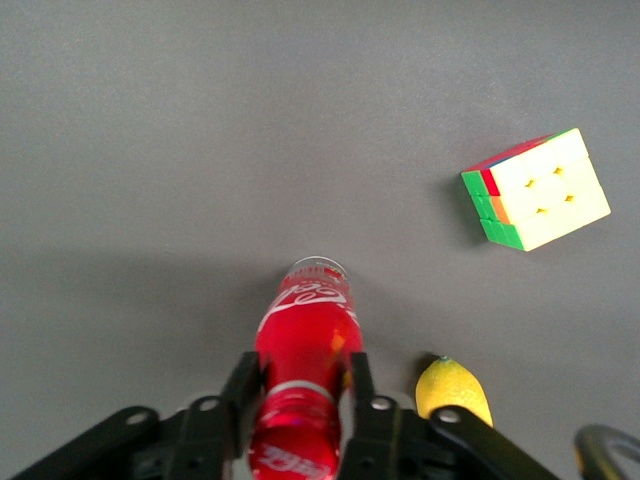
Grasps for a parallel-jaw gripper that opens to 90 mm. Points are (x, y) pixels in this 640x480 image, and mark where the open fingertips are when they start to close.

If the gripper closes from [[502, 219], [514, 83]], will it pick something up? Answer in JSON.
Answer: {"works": false, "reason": "finger_hits_object"}

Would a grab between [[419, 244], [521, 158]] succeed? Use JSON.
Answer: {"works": false, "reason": "finger_hits_object"}

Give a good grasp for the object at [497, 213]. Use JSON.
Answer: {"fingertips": [[496, 250], [556, 129]]}

